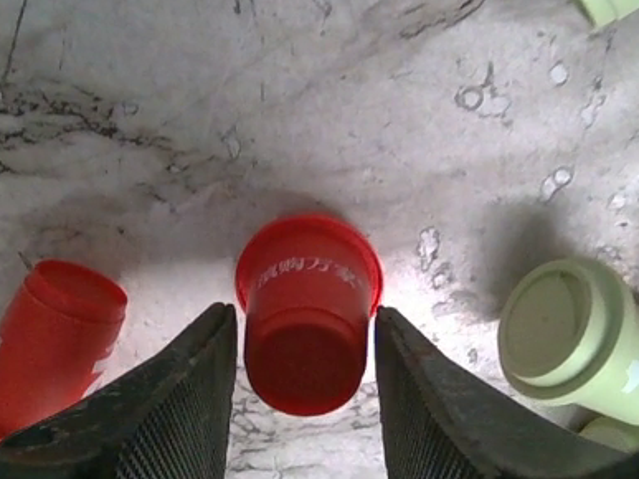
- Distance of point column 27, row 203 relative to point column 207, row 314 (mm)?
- 61 millimetres
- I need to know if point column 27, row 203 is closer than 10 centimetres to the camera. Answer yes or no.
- No
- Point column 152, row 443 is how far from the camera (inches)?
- 3.0 inches
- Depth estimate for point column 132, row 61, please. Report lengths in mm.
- 148 millimetres
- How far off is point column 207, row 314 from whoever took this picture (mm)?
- 135 millimetres
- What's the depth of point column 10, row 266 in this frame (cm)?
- 16.7 centimetres
